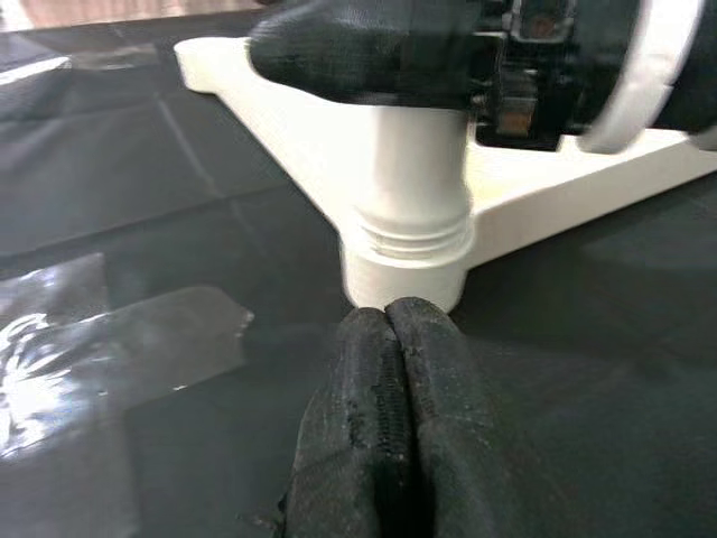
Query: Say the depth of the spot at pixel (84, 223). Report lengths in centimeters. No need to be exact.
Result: About 24 cm.
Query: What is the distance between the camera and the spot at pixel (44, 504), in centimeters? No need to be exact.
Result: About 13 cm.
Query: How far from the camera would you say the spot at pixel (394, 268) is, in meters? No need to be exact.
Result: About 0.16 m.
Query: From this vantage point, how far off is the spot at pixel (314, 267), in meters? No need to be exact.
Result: About 0.22 m.
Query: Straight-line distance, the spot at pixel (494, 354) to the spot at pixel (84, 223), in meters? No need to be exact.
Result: About 0.21 m.
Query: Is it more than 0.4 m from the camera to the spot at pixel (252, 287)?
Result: No.
